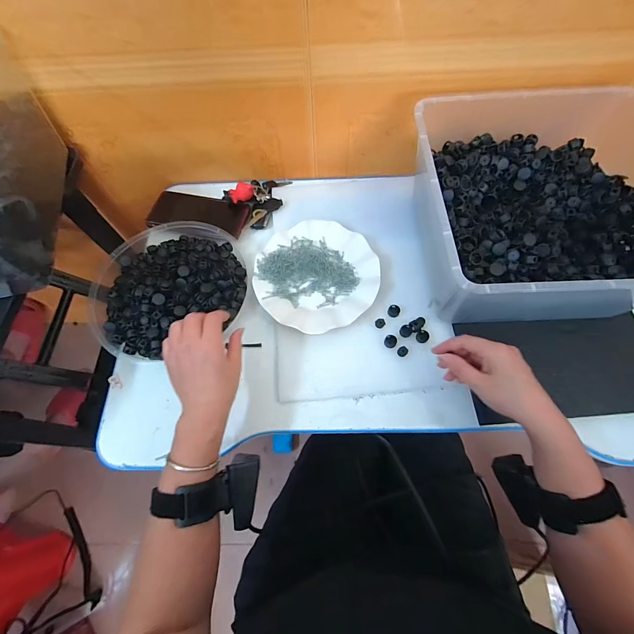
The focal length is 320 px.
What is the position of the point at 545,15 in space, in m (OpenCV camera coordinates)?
(0.287, -0.379, 0.409)

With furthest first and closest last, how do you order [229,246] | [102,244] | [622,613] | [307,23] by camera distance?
[102,244] > [229,246] > [307,23] > [622,613]

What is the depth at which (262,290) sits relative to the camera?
474mm

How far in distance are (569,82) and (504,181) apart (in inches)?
6.77

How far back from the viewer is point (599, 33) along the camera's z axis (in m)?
0.415

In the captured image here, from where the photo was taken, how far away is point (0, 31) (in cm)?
38.8

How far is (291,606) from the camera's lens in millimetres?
366

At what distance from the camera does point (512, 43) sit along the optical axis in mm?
440

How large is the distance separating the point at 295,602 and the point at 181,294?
16.04 inches

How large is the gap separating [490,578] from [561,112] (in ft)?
2.240

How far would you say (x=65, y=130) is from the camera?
517 millimetres

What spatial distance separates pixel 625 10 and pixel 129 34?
599mm

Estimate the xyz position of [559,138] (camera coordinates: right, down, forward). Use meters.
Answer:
(0.398, -0.294, 0.534)

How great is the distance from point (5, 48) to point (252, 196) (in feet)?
1.109

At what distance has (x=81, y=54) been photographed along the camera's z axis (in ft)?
1.366

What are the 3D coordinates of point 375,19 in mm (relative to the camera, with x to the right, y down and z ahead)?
(71, -359, 392)

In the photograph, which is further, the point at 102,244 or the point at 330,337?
the point at 102,244

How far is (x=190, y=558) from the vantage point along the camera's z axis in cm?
30.0

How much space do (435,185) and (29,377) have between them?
0.631m

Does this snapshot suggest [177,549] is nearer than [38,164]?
Yes

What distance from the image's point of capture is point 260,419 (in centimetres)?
42.1

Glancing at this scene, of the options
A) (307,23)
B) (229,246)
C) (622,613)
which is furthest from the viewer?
(229,246)

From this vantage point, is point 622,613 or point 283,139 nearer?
point 622,613
